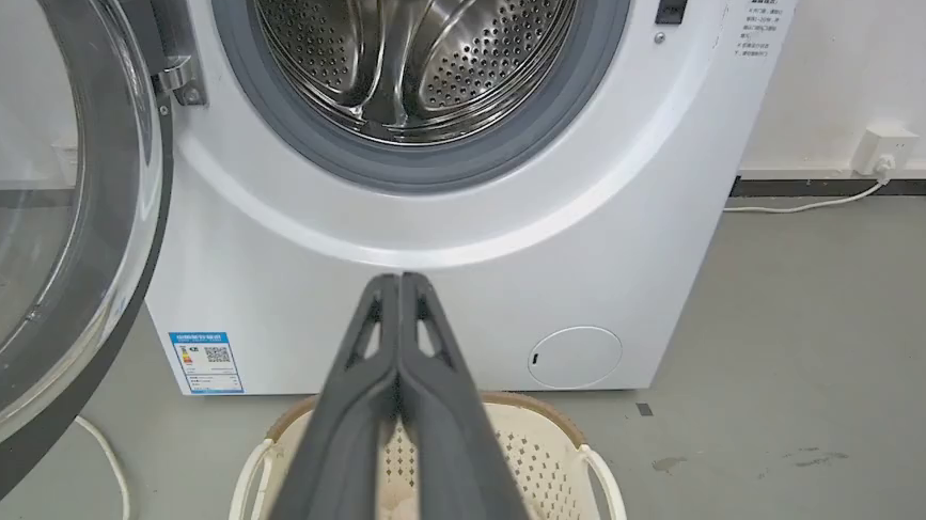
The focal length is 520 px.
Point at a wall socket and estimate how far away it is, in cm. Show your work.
Location: (884, 142)
Edges: (871, 175), (896, 124)
Apparent size = sqrt((896 - 871)^2 + (175 - 124)^2) = 57 px
True size: about 11.1 cm
Distance = focal length * true size / apparent size = 520 * 11.1 / 57 = 101.3 cm
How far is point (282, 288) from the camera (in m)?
0.562
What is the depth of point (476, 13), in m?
0.759
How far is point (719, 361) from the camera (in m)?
0.748
